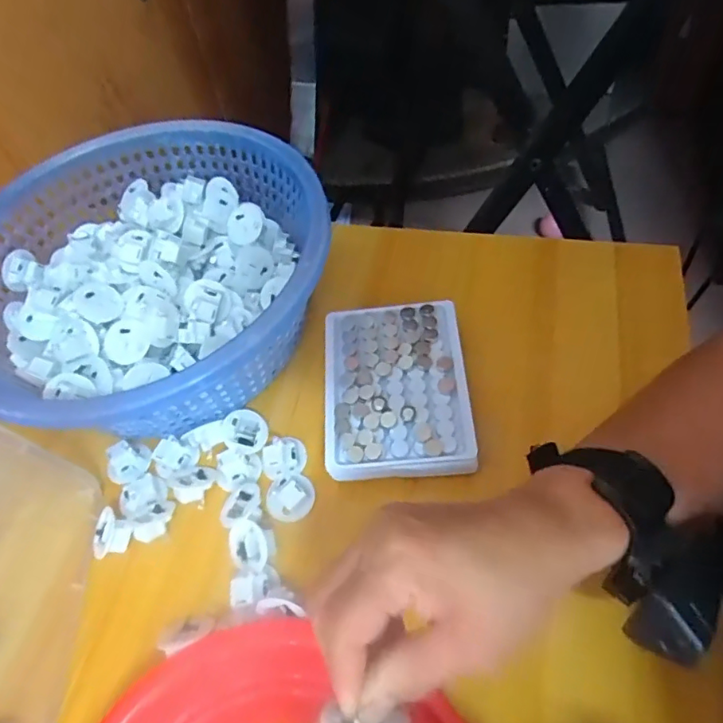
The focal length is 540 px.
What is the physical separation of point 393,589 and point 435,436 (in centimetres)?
14.9

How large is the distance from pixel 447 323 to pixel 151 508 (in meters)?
0.248

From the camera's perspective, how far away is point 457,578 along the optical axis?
0.218m

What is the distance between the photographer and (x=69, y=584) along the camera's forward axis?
35.3cm

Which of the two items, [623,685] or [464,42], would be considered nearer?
[623,685]

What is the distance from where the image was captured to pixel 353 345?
40.3 centimetres

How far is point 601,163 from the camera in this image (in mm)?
1134

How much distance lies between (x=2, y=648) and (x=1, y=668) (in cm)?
1.2

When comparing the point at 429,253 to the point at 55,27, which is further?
the point at 55,27

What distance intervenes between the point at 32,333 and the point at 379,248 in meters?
0.284

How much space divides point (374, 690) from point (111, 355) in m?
0.285

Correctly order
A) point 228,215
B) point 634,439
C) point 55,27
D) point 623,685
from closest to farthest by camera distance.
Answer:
point 623,685
point 634,439
point 228,215
point 55,27

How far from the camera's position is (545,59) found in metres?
0.920

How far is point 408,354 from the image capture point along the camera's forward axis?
0.392 m

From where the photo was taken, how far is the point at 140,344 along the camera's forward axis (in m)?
0.391

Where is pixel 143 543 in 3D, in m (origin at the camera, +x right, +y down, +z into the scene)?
(-0.144, 0.120, 0.357)

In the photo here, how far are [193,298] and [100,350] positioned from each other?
7.6 cm

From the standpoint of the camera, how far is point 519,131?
1.172 m

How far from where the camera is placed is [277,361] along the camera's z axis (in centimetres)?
40.2

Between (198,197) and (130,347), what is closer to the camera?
(130,347)

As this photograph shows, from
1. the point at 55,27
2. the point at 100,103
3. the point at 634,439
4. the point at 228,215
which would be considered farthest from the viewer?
the point at 100,103

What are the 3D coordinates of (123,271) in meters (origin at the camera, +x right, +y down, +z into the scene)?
(-0.183, -0.069, 0.422)

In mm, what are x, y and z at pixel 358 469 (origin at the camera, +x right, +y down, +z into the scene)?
(-2, 70, 351)
